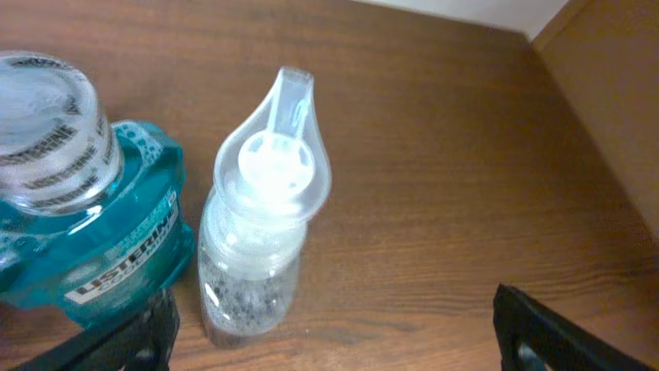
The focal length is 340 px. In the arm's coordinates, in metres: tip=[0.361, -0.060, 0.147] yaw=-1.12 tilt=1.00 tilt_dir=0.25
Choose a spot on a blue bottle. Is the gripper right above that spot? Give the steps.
Blue bottle: pixel (97, 243)
Where the gripper would land: (256, 351)
Offset right in the picture ≈ -0.071 m
Offset up in the picture ≈ 0.020 m
Picture right, in the arm's axes = (cos(yaw), sin(yaw)) = (cos(-1.12), sin(-1.12)) = (0.436, -0.900)
Picture up, in the arm's axes = (-sin(yaw), cos(yaw)) = (0.900, 0.436)
Move = offset right × picture right + offset up × picture up = -0.071 × (0.436, -0.900) + 0.020 × (0.900, 0.436) = (-0.013, 0.073) m
Goal = tip + move = (0.361, -0.060) + (-0.013, 0.073) = (0.348, 0.013) m
Distance to move = √((-0.013)² + 0.073²) = 0.074 m
Lined up (within 0.02 m)? 0.074 ≥ 0.02, so no
